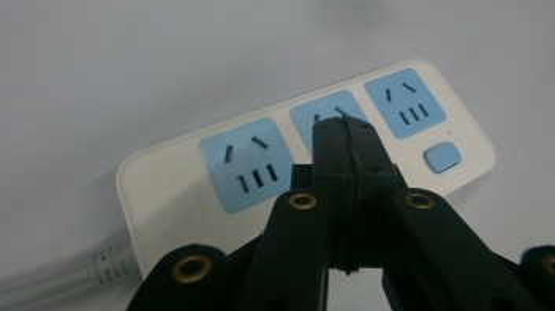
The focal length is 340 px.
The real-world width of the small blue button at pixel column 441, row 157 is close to 1 centimetre.
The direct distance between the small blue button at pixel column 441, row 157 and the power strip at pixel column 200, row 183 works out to 11 centimetres.
